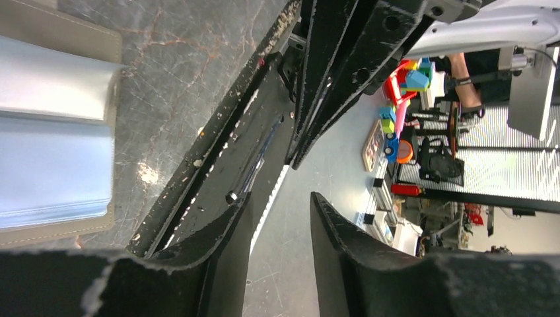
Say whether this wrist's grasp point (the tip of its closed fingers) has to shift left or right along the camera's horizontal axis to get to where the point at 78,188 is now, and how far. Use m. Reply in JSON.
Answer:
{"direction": "left", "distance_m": 0.149}

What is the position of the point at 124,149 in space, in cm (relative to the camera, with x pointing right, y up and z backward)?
(-13.7, 0.9, -24.3)

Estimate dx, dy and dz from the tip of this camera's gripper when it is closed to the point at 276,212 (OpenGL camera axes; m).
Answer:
(-0.011, -0.060, -0.278)

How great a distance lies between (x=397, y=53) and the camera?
0.178 meters

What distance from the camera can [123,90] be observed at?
23.9 centimetres

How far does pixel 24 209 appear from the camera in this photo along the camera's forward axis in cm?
18.3

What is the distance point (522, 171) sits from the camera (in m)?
3.133

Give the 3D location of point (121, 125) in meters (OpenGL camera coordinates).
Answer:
(-0.138, 0.029, -0.240)

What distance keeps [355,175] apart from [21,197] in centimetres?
61.3

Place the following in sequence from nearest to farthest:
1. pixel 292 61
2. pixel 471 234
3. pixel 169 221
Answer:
pixel 169 221 → pixel 292 61 → pixel 471 234

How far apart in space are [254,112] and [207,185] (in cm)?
11.9

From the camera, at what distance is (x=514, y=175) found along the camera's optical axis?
3.186 m

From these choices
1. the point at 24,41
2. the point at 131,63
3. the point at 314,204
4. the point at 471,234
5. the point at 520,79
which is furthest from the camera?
the point at 471,234

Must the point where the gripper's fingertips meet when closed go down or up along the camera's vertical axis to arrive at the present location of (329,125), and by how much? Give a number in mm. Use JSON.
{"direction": "up", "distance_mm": 42}

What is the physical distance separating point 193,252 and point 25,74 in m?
0.193

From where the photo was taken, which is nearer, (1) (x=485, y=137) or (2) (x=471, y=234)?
(1) (x=485, y=137)

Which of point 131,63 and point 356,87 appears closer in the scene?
point 356,87

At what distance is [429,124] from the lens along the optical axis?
4.087 metres

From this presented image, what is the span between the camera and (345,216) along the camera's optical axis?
25.65 inches

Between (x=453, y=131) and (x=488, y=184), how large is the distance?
81.2 cm

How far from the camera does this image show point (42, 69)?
0.185 metres

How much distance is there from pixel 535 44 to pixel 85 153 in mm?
496

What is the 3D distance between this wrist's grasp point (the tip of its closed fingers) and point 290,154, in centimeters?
5.3

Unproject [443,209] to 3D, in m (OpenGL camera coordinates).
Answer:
(2.473, -0.767, -4.432)

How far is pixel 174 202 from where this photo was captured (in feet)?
0.961

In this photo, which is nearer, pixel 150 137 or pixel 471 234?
pixel 150 137

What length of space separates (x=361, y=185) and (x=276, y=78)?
417mm
